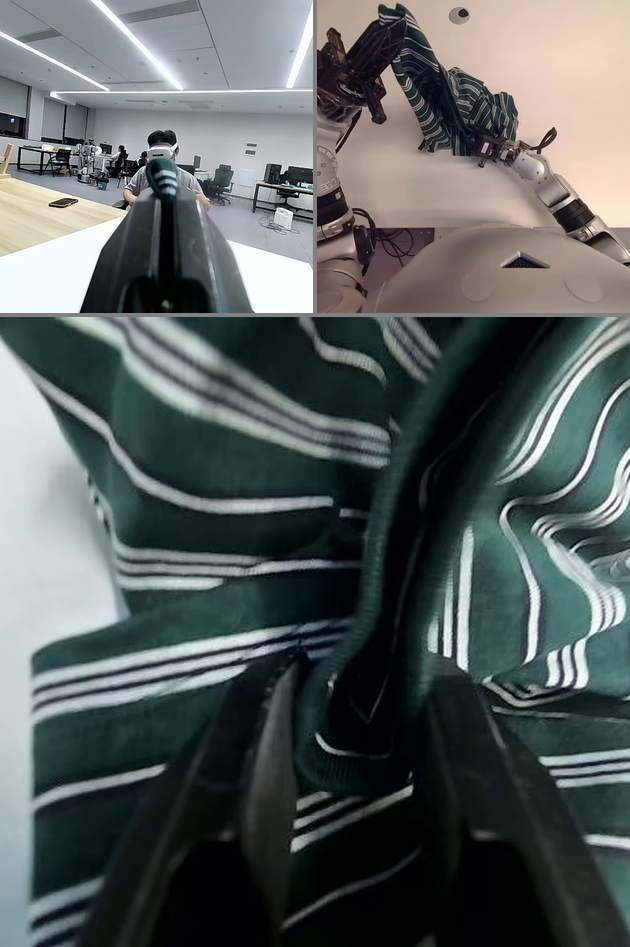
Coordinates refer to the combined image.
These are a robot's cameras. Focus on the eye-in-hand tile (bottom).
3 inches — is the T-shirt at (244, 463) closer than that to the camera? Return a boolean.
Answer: False
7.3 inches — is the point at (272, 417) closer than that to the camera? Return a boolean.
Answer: True
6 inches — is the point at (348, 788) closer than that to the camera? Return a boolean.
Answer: True
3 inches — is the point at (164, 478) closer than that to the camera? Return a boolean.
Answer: False
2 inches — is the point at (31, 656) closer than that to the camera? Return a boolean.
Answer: False
